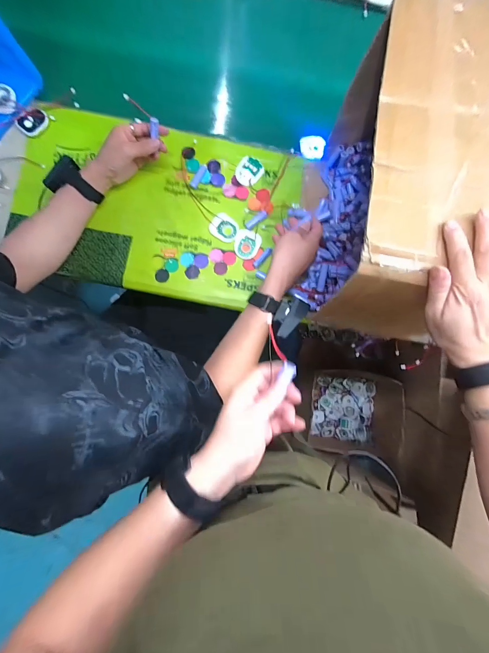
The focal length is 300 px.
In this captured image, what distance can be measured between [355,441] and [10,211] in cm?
135.4

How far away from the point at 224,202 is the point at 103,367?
1.561ft

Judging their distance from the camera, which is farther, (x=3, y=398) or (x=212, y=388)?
(x=212, y=388)

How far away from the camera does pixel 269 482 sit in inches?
14.18

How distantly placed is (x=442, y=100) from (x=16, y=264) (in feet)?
2.170

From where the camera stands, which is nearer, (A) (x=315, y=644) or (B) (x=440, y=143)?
(A) (x=315, y=644)

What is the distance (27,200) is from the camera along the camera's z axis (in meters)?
0.606

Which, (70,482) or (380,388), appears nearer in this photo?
(70,482)

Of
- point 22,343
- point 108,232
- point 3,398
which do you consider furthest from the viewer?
point 108,232

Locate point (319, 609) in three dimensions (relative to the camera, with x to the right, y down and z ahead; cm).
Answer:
(4.3, 16.0, 16.7)

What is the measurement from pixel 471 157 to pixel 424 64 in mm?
113

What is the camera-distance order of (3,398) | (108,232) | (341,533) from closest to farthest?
(3,398) → (341,533) → (108,232)

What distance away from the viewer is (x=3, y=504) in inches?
7.66

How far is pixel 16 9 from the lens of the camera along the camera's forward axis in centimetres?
54.7

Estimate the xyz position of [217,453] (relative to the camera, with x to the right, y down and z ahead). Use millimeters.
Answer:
(-25, 118, 275)

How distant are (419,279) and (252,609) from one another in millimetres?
305

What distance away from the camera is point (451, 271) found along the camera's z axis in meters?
0.294

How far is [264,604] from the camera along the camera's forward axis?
0.560 feet

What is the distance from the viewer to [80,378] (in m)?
0.220

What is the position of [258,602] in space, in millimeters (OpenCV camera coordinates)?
(8, 160, 172)

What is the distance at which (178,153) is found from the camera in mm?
611

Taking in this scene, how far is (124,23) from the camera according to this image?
0.606m

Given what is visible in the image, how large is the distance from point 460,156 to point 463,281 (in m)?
0.136
